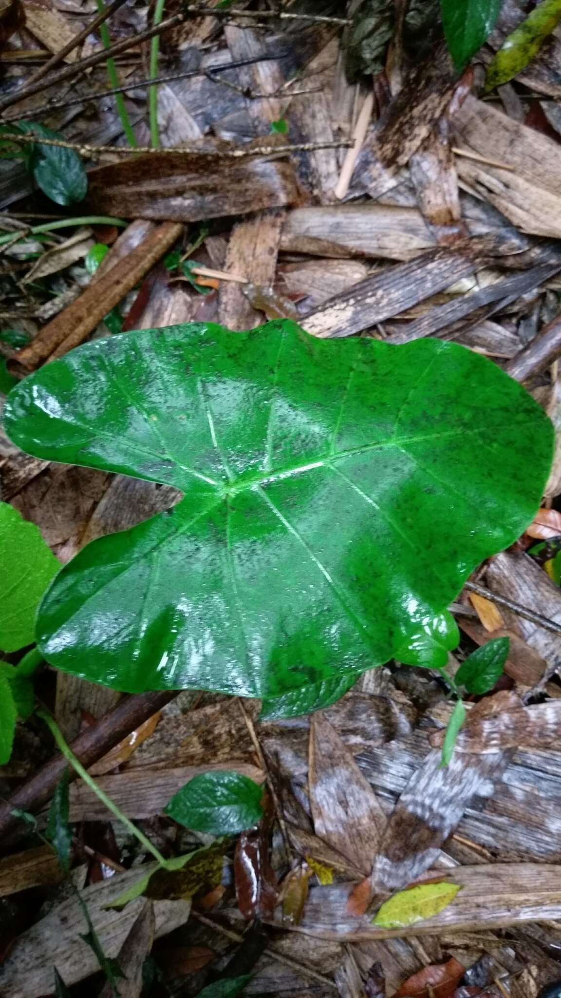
**Question:** gripper aperture needed for the reddish brown fallen leaf at column 255, row 870? Use centimetres. Roughly is fine.
**Answer:** 3cm

**Question:** how long is the brown stick at column 99, row 299 actually, not in the image
Use centimetres. Roughly is fine.
**Answer:** 16cm

**Question:** Compared to 4cm, is the brown stick at column 99, row 299 wider?
**Answer:** No

**Question:** If you measured the brown dried leaf at column 190, row 185 with a tape, what would you get along its longest side? Use centimetres. Roughly is fine.
**Answer:** 17cm

**Question:** Can you estimate how long the small green seedling leaf at column 60, row 823 is? Use centimetres. Roughly is fine.
**Answer:** 6cm

